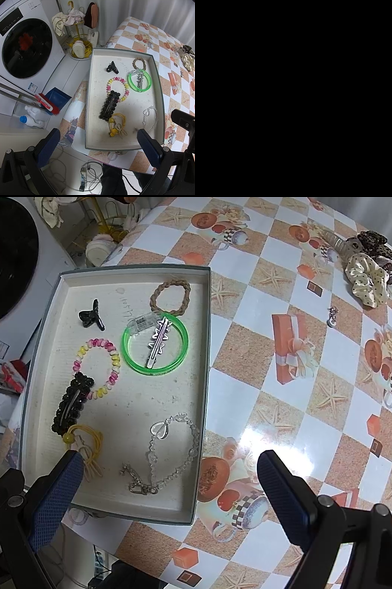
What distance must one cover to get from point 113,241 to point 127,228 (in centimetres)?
8.3

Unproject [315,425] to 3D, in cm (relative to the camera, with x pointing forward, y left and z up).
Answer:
(25.4, -14.8, -4.0)

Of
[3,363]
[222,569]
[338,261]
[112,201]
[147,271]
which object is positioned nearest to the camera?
[222,569]

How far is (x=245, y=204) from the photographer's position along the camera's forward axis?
329 mm

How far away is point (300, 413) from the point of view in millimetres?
257

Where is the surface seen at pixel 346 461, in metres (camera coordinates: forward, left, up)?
(0.245, -0.200, -0.088)

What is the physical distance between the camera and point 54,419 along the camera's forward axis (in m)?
0.237

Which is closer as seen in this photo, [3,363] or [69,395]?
[69,395]

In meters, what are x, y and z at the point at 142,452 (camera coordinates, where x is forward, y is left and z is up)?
(0.244, 0.058, -0.066)

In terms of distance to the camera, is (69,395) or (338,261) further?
(338,261)

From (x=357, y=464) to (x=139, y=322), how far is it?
1.109 ft

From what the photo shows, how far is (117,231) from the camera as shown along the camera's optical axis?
83.0 centimetres

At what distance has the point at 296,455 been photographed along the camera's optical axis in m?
0.248

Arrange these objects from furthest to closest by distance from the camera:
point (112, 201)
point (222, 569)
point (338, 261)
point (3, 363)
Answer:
1. point (112, 201)
2. point (3, 363)
3. point (338, 261)
4. point (222, 569)

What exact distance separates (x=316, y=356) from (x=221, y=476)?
0.193 m

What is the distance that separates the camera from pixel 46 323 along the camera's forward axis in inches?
9.47

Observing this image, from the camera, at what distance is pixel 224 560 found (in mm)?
223

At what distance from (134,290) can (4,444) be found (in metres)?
0.296

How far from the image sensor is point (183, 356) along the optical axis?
9.94 inches

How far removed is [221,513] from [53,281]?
1.091 m

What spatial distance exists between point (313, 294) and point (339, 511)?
316 mm

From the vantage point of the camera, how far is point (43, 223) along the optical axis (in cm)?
56.8

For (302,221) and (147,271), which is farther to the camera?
(302,221)
